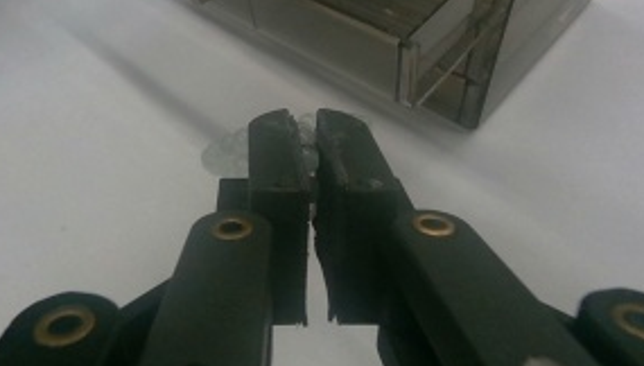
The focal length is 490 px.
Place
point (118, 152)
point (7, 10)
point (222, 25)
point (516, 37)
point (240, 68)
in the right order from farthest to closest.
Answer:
point (7, 10) > point (222, 25) > point (240, 68) > point (118, 152) > point (516, 37)

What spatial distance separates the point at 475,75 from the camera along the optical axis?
0.741 ft

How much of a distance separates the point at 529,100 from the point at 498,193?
6.4 centimetres

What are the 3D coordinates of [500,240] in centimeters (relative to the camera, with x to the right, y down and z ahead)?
(7.6, 2.5, 22.3)

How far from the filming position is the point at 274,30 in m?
0.197

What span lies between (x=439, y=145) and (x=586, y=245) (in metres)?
0.076

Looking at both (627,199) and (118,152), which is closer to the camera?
(627,199)

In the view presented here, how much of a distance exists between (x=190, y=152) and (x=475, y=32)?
150mm

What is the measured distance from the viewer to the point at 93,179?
0.250 m

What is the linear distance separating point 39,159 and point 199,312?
0.816 feet

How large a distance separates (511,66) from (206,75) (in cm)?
16.8

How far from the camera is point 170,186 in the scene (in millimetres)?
245

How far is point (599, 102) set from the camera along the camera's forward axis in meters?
0.265

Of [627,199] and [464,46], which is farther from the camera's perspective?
[627,199]

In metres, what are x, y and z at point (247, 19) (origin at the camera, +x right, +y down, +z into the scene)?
(-0.032, -0.070, 0.204)

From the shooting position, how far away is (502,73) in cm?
23.4

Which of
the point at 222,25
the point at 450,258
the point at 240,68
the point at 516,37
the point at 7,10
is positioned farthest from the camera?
the point at 7,10

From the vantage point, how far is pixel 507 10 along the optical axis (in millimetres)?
194

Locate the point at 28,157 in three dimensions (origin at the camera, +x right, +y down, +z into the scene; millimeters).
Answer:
(-166, -14, 261)

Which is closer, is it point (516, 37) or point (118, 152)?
point (516, 37)

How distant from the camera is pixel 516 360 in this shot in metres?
0.054

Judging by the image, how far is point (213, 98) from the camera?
28.1 centimetres

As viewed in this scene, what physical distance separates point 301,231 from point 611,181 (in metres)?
0.205
